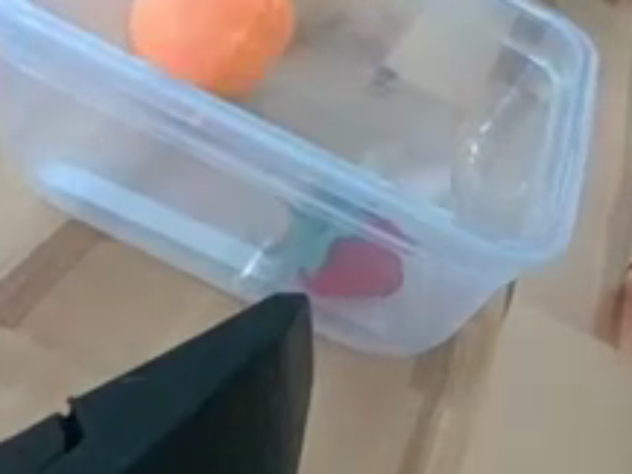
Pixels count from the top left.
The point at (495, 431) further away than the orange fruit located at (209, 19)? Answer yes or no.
No.
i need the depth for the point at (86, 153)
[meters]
0.269 m.
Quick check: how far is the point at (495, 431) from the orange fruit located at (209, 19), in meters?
0.163 m.
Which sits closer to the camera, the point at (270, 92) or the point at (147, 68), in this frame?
The point at (147, 68).
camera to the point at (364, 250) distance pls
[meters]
0.248 m.
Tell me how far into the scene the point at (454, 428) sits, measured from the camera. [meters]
0.275 m.
